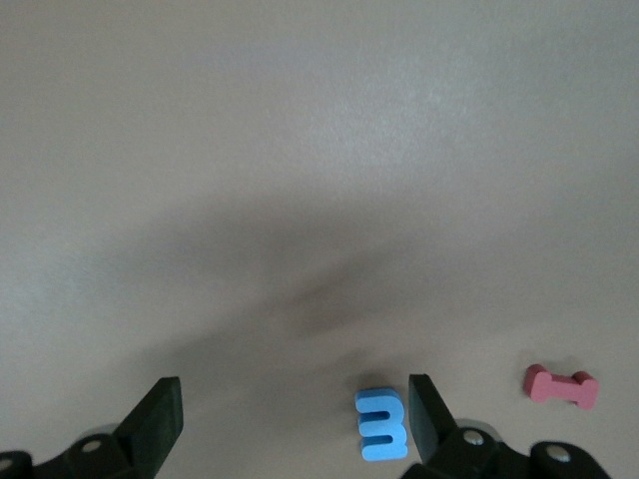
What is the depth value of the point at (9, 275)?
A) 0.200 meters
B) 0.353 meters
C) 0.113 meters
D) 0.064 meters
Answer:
A
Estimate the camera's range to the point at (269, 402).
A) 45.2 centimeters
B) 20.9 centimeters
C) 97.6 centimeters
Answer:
B
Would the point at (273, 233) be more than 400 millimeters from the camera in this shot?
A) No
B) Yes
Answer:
A
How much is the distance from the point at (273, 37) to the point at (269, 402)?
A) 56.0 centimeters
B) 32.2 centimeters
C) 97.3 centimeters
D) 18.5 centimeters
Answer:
D
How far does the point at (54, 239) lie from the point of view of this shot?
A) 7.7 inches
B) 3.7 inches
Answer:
A
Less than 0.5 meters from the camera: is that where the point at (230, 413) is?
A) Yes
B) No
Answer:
A
